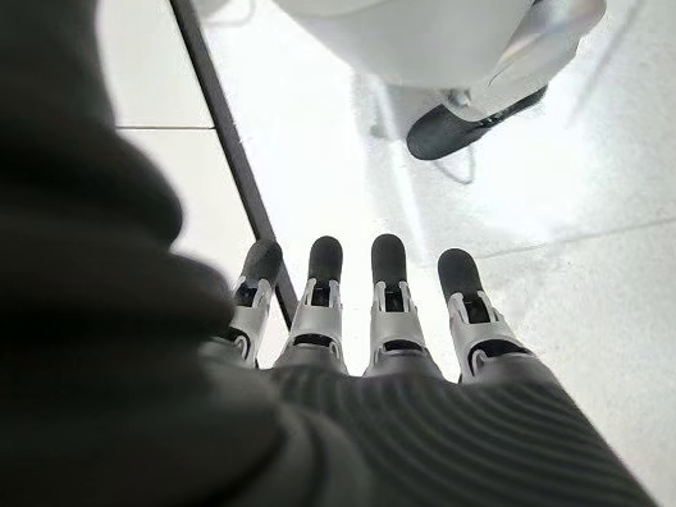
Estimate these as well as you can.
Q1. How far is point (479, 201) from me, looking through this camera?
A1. Approximately 0.570 m.

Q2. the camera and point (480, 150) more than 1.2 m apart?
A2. No.

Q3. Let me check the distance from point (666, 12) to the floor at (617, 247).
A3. Approximately 0.291 m.

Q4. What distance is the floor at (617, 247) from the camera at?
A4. Approximately 0.517 m.

